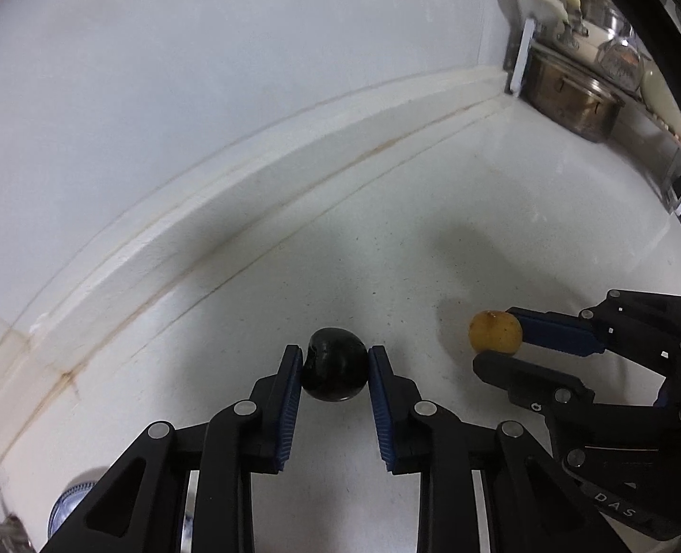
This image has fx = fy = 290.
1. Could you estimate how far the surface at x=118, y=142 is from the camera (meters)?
0.111 m
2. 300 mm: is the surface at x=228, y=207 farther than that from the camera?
No
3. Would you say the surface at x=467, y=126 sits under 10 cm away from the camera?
No
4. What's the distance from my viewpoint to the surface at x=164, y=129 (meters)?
0.128 m
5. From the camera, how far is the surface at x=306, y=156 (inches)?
8.1 in
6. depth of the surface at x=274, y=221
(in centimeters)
21.3 cm
